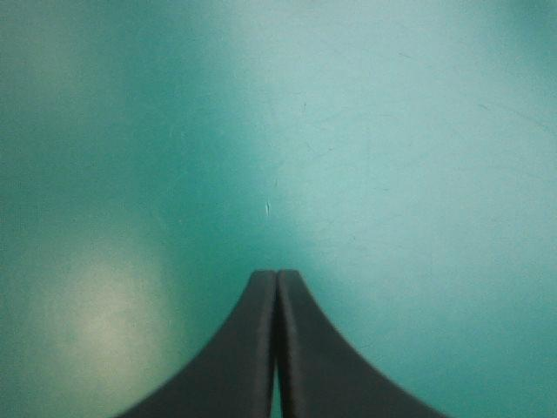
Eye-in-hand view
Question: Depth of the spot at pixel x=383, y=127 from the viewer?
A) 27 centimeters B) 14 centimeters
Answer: A

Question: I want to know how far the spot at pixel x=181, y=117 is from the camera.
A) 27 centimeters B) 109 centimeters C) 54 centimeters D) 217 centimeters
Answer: A

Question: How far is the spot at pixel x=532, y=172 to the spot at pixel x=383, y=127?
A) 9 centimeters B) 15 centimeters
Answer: A

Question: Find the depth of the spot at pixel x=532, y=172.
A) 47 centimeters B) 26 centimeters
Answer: B

